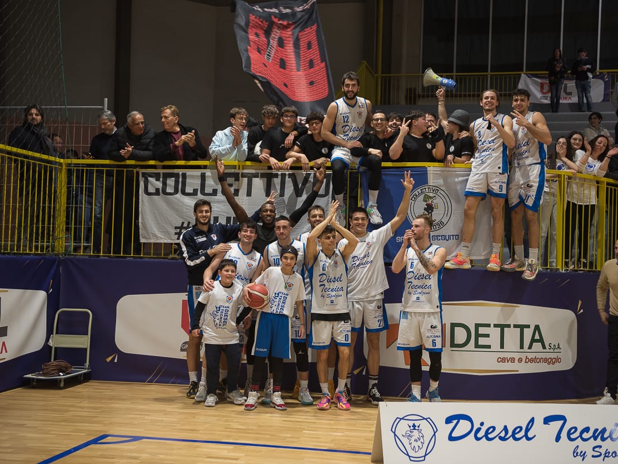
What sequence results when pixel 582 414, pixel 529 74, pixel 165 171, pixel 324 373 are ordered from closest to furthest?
1. pixel 582 414
2. pixel 324 373
3. pixel 165 171
4. pixel 529 74

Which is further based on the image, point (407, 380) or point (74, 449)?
point (407, 380)

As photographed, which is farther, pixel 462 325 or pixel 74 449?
pixel 462 325

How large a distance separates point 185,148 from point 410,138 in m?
3.22

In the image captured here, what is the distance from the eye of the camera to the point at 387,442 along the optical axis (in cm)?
510

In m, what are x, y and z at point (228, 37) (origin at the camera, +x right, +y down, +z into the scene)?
(-2.52, -6.11, 19.98)

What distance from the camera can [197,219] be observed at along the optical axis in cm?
827

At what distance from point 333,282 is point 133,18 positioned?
552 inches

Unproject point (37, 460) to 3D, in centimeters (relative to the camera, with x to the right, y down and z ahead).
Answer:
(-228, 192, 538)

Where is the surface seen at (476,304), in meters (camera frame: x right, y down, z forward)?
(2.18, 0.94, 8.20)

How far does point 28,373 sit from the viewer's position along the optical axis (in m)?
8.65

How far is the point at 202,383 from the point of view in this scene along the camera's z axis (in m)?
7.91

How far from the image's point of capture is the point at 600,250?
30.1 ft

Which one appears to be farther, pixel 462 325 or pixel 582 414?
pixel 462 325

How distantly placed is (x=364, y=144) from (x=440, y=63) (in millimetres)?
13037

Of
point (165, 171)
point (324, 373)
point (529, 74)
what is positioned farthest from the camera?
point (529, 74)

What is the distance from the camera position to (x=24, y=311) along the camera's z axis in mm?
8532

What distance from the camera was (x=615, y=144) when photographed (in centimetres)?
1366

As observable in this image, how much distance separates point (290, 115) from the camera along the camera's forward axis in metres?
8.74

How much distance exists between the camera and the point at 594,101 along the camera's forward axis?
18.0 meters

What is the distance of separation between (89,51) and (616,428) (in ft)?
54.9

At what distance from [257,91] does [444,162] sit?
12059mm

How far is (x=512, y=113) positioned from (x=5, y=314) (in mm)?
6934
